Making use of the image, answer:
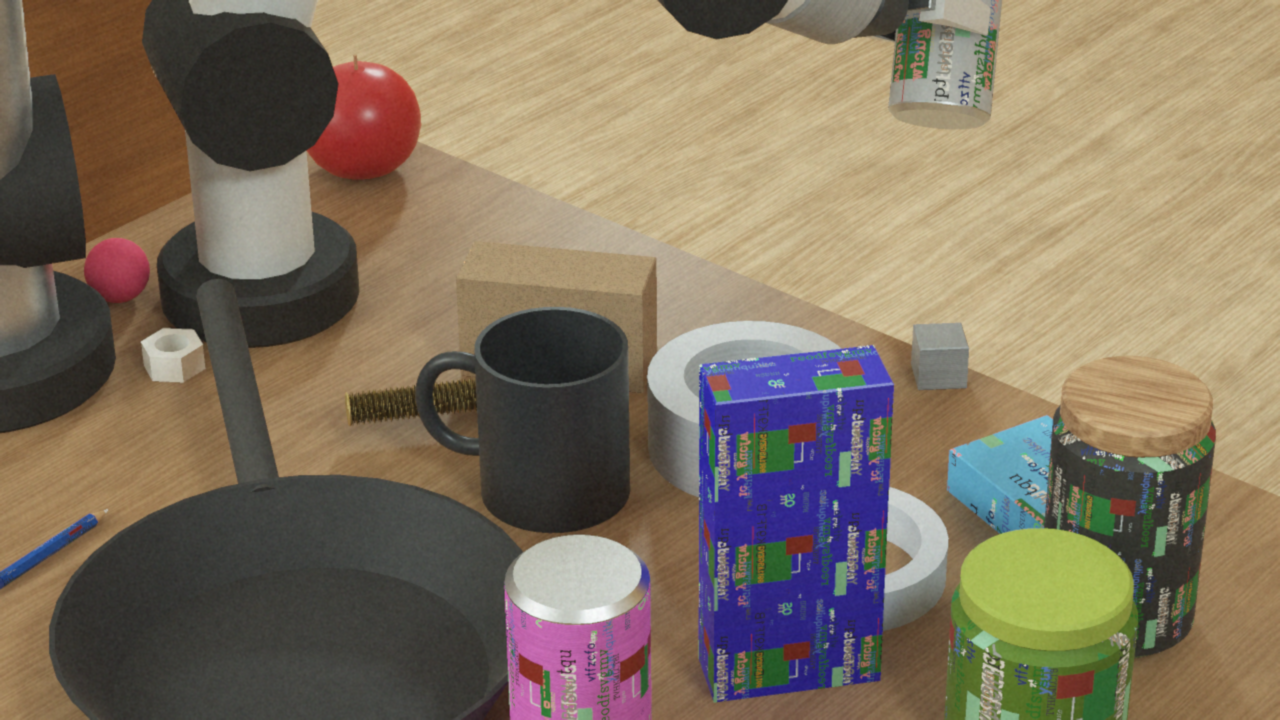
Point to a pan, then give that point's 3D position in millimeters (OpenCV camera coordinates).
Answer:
(286, 590), at (-184, 120, 1447)

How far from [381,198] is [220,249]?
0.187m

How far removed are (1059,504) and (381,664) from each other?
1.138ft

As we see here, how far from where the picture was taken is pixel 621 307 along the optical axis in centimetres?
158.4

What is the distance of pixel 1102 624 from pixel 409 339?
546 mm

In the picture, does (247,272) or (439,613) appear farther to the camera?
(247,272)

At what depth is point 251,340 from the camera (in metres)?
1.653

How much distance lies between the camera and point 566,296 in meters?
1.588

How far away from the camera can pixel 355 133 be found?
70.61 inches

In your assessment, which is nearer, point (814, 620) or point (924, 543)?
point (814, 620)

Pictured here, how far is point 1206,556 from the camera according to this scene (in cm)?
147.1

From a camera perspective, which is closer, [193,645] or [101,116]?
[193,645]

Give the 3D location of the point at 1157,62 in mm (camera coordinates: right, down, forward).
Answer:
(680, -391, 3653)

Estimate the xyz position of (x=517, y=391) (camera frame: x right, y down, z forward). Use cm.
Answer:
(-6.4, 1.6, 145.1)

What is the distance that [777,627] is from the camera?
1.353 metres

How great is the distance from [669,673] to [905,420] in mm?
268

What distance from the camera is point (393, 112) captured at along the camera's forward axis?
180.1cm

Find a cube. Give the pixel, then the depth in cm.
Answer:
[940,356], 160.1 cm

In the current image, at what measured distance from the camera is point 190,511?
144.5 centimetres
